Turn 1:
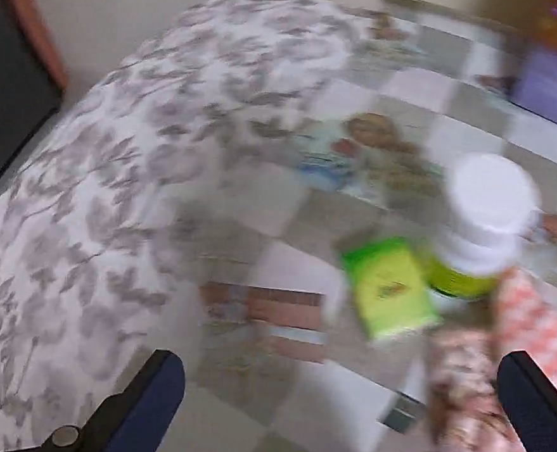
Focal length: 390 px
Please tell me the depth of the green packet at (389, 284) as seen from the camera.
0.239 m
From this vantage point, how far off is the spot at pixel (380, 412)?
0.220 m
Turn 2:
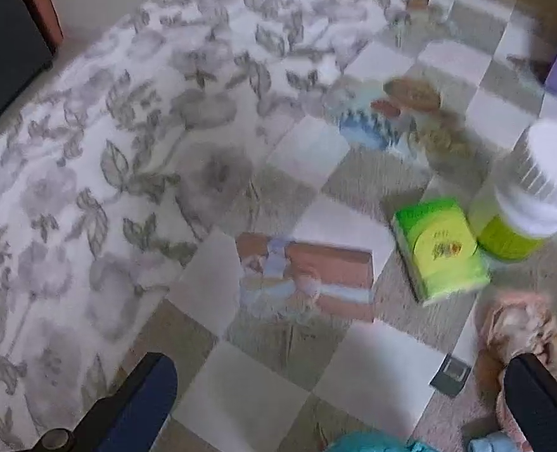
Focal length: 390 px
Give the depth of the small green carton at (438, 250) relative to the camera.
0.225 m
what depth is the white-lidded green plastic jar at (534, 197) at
0.171 m
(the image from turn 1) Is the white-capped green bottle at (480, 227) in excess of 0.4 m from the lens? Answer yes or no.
No
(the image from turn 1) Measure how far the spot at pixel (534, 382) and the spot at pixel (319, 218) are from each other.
0.229 m
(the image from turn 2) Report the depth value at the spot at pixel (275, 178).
0.287 m
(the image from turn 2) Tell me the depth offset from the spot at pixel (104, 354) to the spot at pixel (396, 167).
0.043 m
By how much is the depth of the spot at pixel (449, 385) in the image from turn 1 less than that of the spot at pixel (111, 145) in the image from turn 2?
0.119 m
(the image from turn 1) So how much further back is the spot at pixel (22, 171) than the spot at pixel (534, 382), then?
0.337 m
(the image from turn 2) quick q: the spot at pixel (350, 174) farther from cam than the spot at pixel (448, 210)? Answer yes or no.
Yes
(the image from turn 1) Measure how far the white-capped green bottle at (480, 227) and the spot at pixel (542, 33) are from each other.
0.246 m
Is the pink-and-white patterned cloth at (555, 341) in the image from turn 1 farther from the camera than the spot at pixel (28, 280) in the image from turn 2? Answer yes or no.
No
